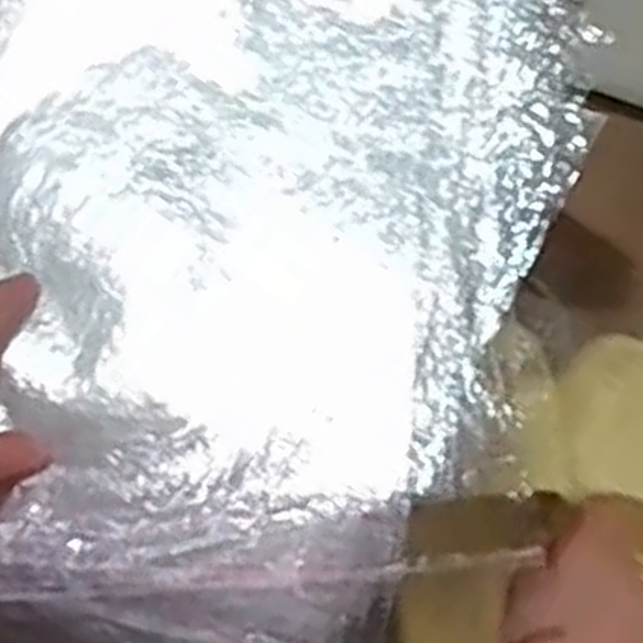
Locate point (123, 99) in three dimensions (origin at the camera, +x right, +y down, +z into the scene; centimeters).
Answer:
(-11.0, -12.4, 59.9)

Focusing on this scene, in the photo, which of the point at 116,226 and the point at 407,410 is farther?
the point at 116,226

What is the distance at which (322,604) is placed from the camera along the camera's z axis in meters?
0.505

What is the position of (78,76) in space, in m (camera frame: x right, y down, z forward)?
(-0.136, -0.137, 0.600)

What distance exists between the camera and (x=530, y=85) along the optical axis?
589mm

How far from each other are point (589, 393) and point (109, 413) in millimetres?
309

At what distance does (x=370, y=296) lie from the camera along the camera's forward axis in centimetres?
53.9

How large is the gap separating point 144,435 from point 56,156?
0.164 metres

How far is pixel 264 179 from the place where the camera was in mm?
576

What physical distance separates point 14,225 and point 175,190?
8.5 cm

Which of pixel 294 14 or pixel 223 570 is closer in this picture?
pixel 223 570

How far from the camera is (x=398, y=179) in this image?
0.569 metres

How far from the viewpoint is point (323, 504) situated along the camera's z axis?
50.7cm

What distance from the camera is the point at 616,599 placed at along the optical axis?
1.993 ft

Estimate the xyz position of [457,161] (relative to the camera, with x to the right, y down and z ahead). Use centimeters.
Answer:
(7.3, -8.6, 57.1)

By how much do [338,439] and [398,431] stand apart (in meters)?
0.028

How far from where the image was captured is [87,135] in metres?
0.589

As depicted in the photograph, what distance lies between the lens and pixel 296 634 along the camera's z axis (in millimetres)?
504

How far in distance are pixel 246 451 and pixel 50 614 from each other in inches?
4.41

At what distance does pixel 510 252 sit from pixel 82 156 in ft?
0.770

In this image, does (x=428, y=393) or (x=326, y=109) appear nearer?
(x=428, y=393)
